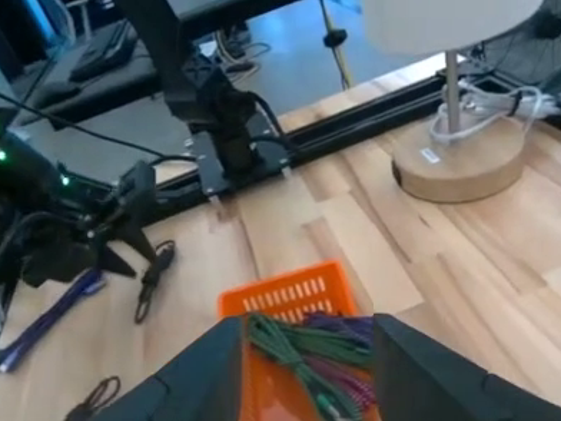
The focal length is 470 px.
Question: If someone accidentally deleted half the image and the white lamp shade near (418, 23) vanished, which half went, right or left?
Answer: right

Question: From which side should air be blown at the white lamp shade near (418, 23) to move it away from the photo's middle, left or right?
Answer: left

